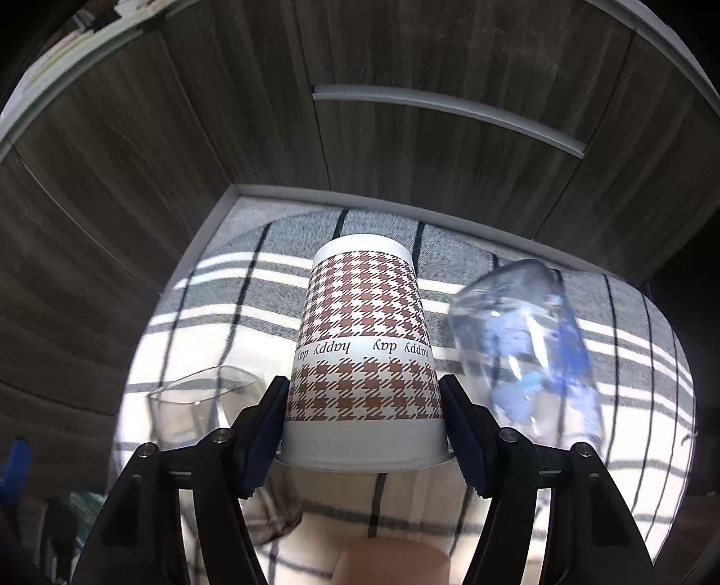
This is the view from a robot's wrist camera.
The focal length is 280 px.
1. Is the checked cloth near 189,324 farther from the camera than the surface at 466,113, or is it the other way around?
the surface at 466,113
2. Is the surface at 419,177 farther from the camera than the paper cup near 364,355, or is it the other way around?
the surface at 419,177
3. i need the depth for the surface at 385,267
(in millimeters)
112 mm
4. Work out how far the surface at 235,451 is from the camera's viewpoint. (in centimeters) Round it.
7 cm
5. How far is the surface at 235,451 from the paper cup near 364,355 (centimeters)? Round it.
5 cm
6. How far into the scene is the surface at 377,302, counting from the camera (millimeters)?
101 mm
